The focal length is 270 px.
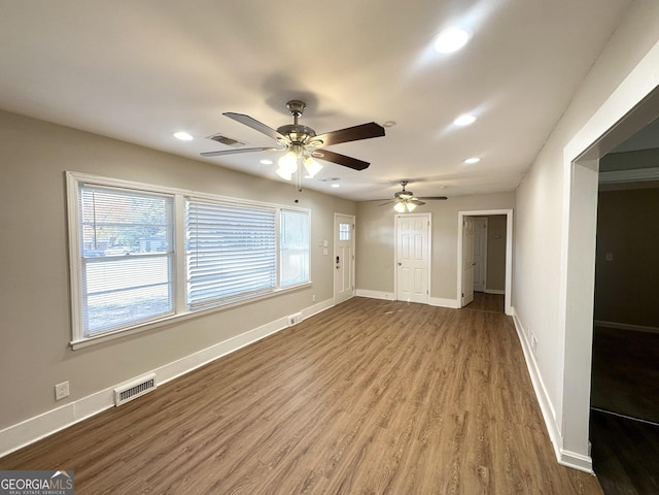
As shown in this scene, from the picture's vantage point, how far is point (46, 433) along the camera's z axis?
2207 millimetres

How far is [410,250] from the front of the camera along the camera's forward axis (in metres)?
6.55

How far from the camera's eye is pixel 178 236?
10.4 feet

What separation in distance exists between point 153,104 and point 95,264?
159 cm

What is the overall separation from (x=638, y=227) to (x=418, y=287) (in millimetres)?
3785

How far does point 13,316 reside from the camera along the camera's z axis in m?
2.08

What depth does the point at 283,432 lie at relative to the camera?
7.34 ft

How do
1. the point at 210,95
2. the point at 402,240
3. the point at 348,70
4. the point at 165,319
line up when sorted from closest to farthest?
the point at 348,70 < the point at 210,95 < the point at 165,319 < the point at 402,240

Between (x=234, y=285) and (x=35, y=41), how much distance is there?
299cm

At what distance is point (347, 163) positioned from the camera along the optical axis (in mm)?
2264

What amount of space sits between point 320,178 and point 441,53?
3036 millimetres

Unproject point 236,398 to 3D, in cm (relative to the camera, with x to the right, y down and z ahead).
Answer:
(-92, 149, 271)

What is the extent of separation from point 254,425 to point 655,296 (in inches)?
248

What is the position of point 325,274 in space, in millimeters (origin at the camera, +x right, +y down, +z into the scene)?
(-78, 589, 5930)

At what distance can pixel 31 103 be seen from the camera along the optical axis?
191 centimetres

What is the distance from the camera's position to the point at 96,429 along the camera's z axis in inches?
89.9

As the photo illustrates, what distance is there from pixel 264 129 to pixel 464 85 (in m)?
1.25

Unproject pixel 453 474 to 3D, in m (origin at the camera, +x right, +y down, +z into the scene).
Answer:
(0.83, 1.52, 1.84)

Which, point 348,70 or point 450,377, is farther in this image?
point 450,377

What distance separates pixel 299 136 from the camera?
6.11ft

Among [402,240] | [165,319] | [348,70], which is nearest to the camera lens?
[348,70]

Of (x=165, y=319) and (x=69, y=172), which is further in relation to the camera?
(x=165, y=319)

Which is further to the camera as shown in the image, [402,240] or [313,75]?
[402,240]
